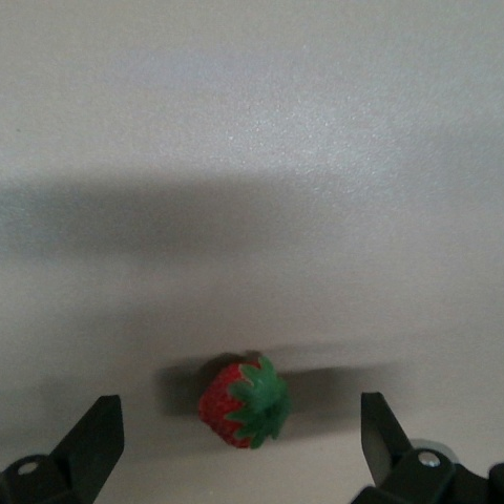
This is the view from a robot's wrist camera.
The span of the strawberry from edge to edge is 30 millimetres.
